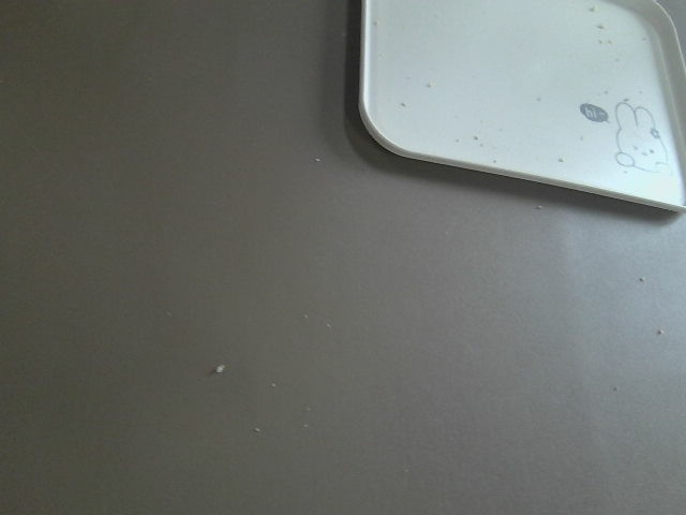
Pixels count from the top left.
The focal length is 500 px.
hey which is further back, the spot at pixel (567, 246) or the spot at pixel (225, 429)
spot at pixel (567, 246)

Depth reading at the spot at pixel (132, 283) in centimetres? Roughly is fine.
25

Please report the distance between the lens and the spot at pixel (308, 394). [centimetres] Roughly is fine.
26

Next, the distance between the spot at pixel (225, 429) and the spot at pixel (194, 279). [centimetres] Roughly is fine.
8

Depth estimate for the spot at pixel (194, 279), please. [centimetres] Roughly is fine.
26

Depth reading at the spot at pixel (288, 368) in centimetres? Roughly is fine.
26

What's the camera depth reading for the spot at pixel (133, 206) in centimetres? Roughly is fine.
26

